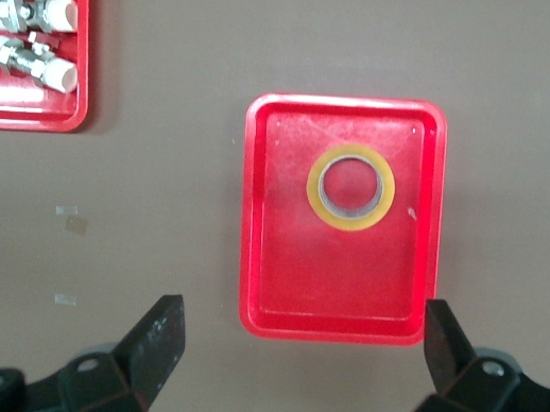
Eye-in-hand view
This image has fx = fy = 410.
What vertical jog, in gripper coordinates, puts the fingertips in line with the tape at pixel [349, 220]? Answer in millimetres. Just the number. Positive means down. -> 60
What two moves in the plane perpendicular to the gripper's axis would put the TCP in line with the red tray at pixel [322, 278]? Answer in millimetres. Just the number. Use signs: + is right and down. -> -4, 158
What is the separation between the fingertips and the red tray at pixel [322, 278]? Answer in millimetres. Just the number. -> 433
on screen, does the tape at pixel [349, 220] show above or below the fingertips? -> above
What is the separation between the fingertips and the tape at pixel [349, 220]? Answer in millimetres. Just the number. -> 363
